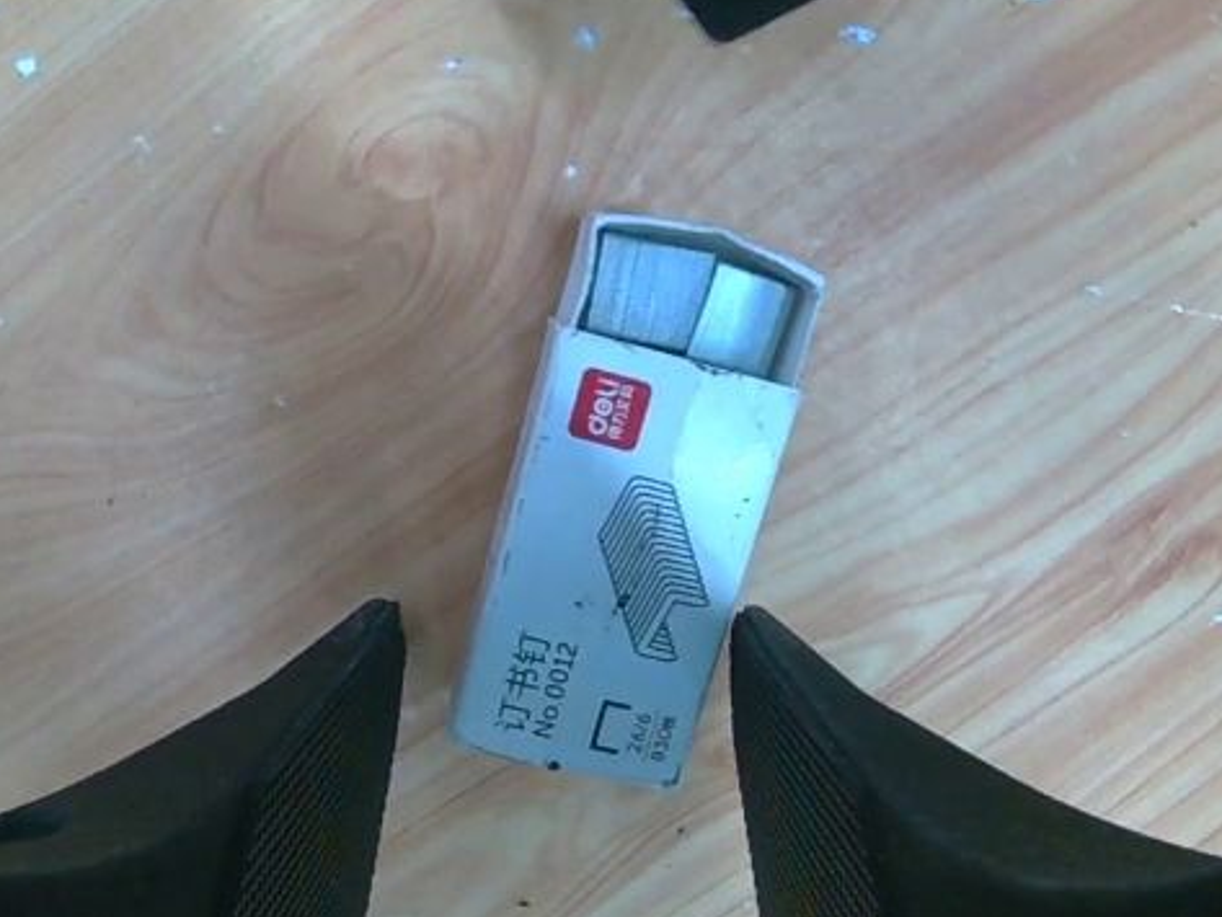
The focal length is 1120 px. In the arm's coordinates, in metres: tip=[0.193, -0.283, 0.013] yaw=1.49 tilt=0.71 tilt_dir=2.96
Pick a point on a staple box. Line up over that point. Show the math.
Staple box: at (629, 548)
Going straight down, the gripper lands at: (562, 627)
Gap right in the image ≈ 0.007 m
Gap up in the image ≈ 0.014 m
Image right, in the arm's axes = (cos(yaw), sin(yaw)) = (cos(1.49), sin(1.49)) = (0.081, 0.997)
Image up, in the arm's axes = (-sin(yaw), cos(yaw)) = (-0.997, 0.081)
Move = gap right × image right + gap up × image up = 0.007 × (0.081, 0.997) + 0.014 × (-0.997, 0.081) = (-0.013, 0.008) m
Target = tip + move = (0.193, -0.283) + (-0.013, 0.008) = (0.180, -0.275) m
Length of the move = √((-0.013)² + 0.008²) = 0.015 m
Lined up to begin with (within 0.02 m)? 0.015 < 0.02, so yes
